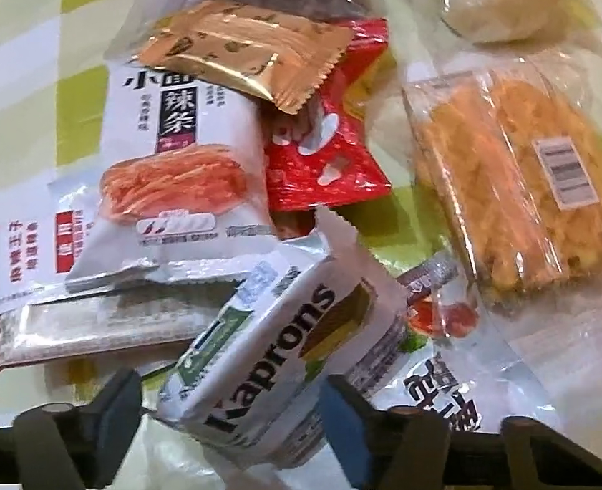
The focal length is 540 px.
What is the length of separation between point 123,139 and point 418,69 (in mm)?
128

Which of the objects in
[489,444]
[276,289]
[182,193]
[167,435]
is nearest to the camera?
[489,444]

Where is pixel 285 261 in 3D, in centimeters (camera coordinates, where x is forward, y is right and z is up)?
(14.2, -0.4, -0.4)

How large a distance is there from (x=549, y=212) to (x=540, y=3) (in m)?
0.098

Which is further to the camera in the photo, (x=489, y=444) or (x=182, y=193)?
(x=182, y=193)

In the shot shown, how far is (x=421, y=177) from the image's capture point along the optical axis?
0.647 ft

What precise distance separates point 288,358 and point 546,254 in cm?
8.7

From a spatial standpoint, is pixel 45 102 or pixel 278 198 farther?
pixel 45 102

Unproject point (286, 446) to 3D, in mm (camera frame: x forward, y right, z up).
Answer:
(159, -3, -63)

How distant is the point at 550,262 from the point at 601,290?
0.040m

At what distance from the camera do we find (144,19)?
0.255 metres

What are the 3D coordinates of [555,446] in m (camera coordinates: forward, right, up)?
(0.084, 0.047, -0.035)

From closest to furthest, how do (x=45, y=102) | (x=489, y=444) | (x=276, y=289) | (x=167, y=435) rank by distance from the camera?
(x=489, y=444), (x=276, y=289), (x=167, y=435), (x=45, y=102)

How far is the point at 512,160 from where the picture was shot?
16.7 centimetres

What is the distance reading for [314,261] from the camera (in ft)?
0.448

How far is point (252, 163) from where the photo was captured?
17.4cm

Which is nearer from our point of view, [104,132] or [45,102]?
[104,132]

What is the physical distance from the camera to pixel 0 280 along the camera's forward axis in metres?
0.177

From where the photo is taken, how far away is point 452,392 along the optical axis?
16.7 cm

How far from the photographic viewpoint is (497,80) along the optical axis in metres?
0.182

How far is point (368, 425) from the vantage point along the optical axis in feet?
0.346

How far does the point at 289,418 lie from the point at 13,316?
0.103 meters

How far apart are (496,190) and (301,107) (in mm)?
76
